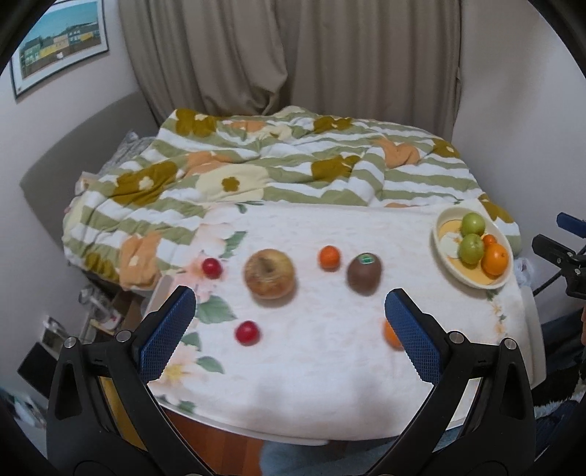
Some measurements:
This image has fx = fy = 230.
Is it the spot at (160, 147) or the spot at (155, 110) that's farther from the camera?
the spot at (155, 110)
Is it the spot at (199, 48) or the spot at (397, 103) that's farther from the camera?
the spot at (397, 103)
Is it the spot at (335, 267) or the spot at (342, 133) that's farther from the camera?
the spot at (342, 133)
Say the depth of the spot at (199, 57). A rough figure will do.
1.01 metres
How far from the spot at (397, 103) is the spot at (335, 267)? A rough figure will do.
1.37 metres
